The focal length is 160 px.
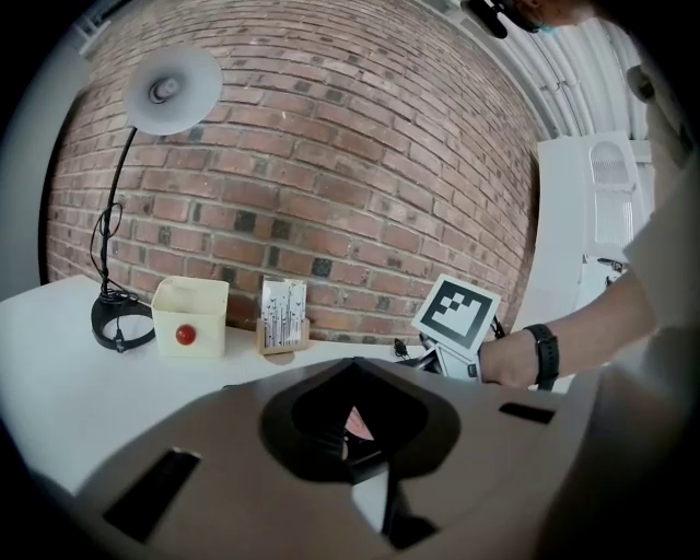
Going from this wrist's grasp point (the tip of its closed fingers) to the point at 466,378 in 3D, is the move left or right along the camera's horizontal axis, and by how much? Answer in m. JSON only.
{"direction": "right", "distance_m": 0.087}

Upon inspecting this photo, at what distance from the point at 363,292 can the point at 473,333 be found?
0.292 metres

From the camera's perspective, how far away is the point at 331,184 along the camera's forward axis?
32.3 centimetres

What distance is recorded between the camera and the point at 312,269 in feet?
1.155

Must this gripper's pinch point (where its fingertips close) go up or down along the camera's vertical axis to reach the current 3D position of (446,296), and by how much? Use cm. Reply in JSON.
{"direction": "up", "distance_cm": 3.6}

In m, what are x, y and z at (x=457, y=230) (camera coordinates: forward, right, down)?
(0.448, 0.329, -0.150)

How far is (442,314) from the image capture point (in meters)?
0.140

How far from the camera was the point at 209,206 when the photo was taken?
10.20 inches

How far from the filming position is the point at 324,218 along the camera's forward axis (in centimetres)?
33.5

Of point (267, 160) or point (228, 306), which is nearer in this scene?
point (267, 160)

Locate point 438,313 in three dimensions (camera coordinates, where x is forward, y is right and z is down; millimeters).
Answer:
(143, 82, 33)

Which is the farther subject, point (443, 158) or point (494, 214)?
point (494, 214)

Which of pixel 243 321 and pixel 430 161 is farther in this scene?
pixel 430 161

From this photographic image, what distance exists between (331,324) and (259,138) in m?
0.451

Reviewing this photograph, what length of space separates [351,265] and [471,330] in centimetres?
28.7

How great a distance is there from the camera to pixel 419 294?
0.454 metres

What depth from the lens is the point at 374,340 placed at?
442mm

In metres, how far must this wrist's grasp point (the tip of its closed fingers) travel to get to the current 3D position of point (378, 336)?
0.358

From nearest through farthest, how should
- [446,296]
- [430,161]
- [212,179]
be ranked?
[446,296] < [212,179] < [430,161]

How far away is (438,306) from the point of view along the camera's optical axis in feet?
0.478

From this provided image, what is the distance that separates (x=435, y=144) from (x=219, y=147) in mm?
545

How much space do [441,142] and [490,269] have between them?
0.498m

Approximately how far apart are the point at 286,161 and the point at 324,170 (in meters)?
0.082

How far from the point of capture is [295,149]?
11.15 inches

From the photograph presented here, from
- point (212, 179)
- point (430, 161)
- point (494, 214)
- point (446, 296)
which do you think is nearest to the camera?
point (446, 296)

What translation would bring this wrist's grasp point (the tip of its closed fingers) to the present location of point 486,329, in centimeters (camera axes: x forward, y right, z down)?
(0.3, 10.5, -1.0)

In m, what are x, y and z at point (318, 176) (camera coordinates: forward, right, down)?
(0.311, -0.068, -0.215)
